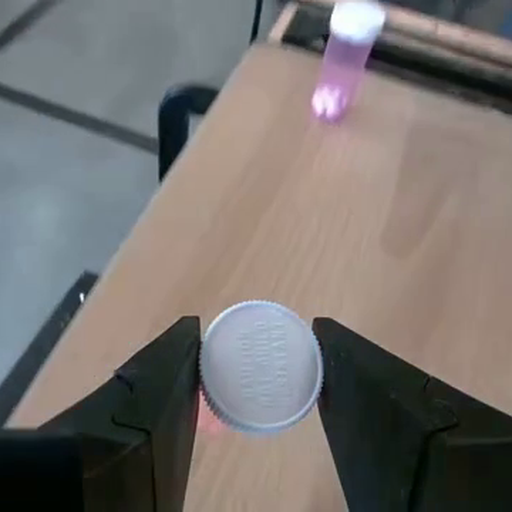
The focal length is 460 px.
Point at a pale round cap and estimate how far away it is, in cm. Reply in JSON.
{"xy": [262, 363], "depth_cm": 8.9}
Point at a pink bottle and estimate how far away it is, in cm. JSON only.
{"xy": [350, 29], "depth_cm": 22.8}
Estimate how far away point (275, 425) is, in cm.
8.6
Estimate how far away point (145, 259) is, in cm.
21.4
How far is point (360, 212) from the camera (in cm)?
23.6
